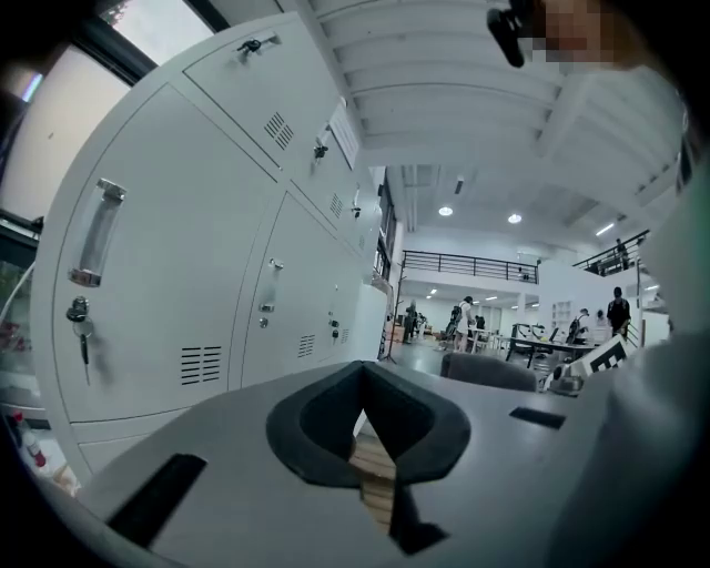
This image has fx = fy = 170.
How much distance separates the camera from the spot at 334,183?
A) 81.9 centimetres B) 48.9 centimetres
B
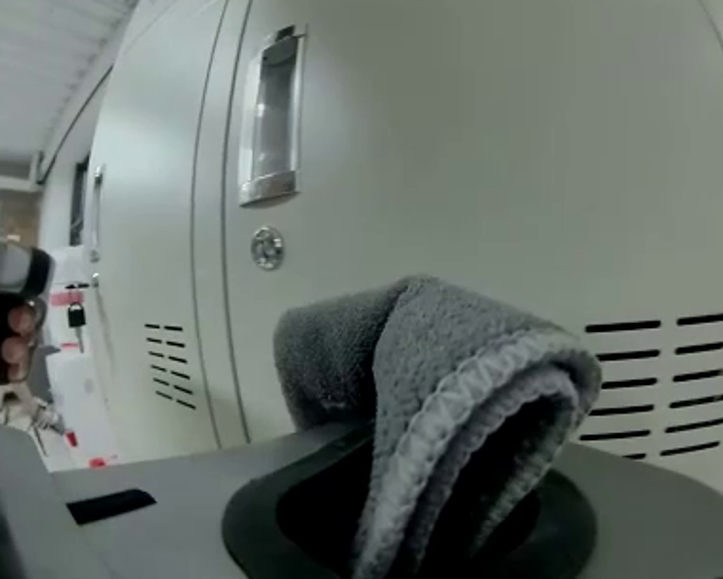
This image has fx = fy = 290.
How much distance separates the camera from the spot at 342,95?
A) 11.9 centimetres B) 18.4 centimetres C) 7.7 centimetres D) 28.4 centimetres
A
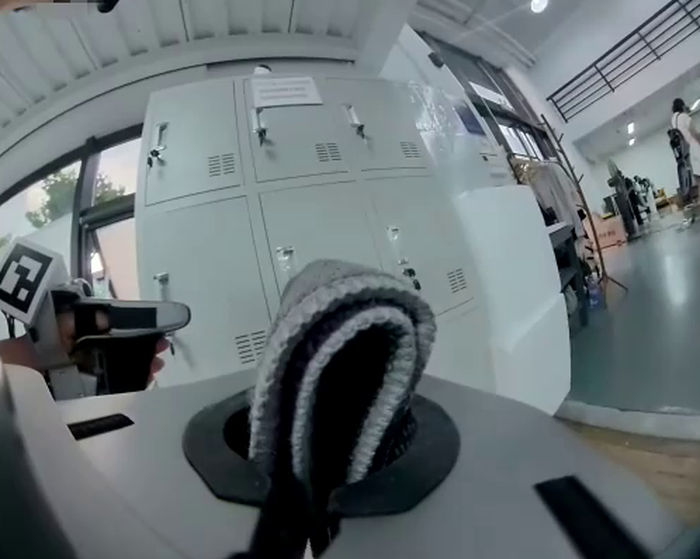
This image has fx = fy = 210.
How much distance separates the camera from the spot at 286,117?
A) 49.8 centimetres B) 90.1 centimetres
A
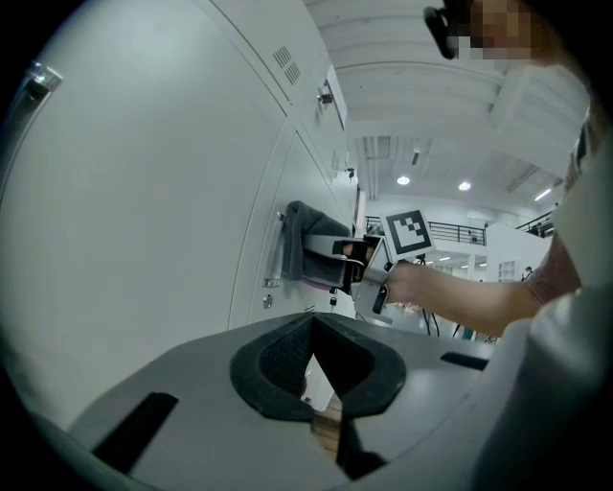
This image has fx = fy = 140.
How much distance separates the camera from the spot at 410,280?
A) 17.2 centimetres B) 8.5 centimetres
A
